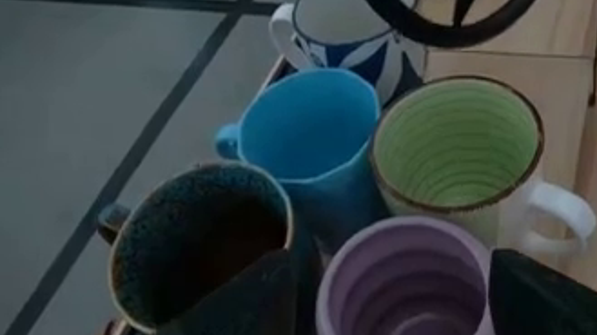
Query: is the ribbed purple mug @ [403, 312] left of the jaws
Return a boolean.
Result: false
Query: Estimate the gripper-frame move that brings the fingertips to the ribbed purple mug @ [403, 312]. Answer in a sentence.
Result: Measured from the fingertips in gripper coordinates, the ribbed purple mug @ [403, 312] lies 19 millimetres to the right, 119 millimetres down and 176 millimetres forward.
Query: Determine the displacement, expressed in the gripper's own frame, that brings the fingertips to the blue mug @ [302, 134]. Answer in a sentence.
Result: In the end effector's own frame, reaching the blue mug @ [302, 134] takes a move of 41 millimetres to the left, 47 millimetres down and 270 millimetres forward.
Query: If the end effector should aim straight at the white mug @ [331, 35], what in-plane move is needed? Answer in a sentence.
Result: Move the gripper 22 millimetres to the left and 15 millimetres up.
